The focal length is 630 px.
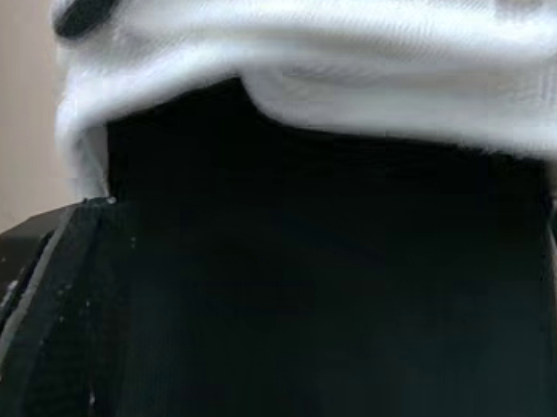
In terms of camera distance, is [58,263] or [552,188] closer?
[58,263]

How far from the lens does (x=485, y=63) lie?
0.262 ft

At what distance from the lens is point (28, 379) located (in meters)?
0.060

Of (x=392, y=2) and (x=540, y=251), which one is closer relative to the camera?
(x=392, y=2)

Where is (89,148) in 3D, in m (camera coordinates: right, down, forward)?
(-0.028, -0.009, 0.091)

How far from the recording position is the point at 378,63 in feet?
0.266

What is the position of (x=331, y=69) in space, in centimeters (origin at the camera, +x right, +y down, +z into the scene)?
(0.7, -1.9, 8.2)

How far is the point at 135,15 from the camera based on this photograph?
0.080 meters

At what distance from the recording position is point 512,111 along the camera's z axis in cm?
8.5

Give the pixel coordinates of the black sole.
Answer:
[329,347]

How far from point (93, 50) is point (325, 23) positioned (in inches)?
1.29

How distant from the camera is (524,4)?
0.256ft

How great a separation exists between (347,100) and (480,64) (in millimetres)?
18

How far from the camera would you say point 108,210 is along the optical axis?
8.8 cm

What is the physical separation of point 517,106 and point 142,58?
5.2 centimetres

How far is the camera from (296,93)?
8.5 centimetres
